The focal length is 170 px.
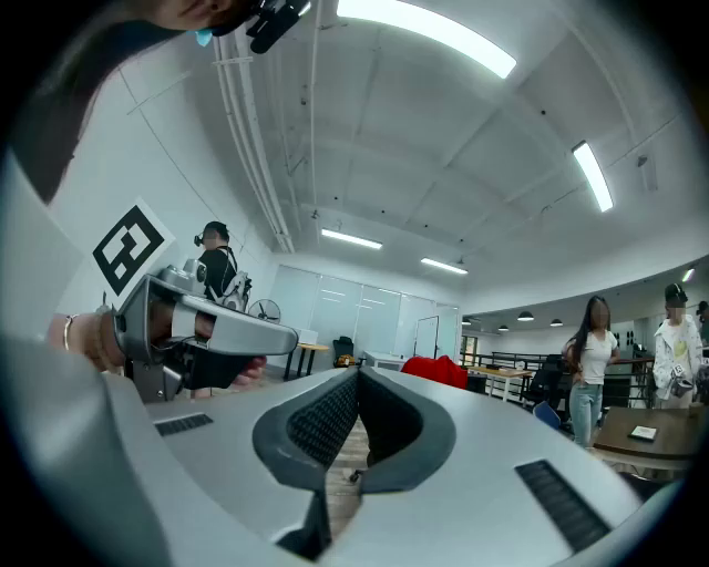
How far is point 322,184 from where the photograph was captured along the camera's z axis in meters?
3.140

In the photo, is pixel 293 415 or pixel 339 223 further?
pixel 339 223

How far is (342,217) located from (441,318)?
401.7cm

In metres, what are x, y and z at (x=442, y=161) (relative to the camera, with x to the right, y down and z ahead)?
(1.391, -1.981, 2.178)

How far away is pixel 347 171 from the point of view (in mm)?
2762

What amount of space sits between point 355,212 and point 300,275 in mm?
2101

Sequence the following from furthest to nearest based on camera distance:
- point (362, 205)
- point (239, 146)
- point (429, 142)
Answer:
point (362, 205) → point (429, 142) → point (239, 146)

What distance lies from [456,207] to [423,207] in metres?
0.699

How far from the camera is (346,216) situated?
3.716 m

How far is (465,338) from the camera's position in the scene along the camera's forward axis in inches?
247.07

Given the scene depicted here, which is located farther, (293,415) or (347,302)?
(347,302)

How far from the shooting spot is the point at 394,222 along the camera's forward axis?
151.24 inches

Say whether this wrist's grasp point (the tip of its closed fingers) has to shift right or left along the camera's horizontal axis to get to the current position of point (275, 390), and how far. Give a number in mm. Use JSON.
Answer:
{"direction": "left", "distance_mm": 49}

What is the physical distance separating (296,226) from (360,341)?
137.82 inches

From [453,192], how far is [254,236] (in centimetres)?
403.4

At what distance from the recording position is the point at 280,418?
82 millimetres

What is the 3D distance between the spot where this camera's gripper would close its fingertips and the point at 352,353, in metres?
4.121

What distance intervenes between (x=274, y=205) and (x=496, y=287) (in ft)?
18.013

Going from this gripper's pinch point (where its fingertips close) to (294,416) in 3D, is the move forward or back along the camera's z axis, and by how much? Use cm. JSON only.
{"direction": "back", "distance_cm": 2.2}

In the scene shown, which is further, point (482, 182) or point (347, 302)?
point (347, 302)

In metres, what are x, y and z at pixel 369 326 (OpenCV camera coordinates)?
(0.329, 1.117, 4.232)

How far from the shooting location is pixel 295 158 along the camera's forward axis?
254.9 centimetres

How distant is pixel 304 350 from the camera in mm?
3451

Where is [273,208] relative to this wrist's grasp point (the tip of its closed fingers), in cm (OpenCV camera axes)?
(-143.0, -133.2, 245.1)

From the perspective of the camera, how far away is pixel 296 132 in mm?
2049

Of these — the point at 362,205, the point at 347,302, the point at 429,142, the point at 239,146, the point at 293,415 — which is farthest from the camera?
the point at 347,302

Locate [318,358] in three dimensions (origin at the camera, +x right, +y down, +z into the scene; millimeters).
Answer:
(-922, 1818, 3778)
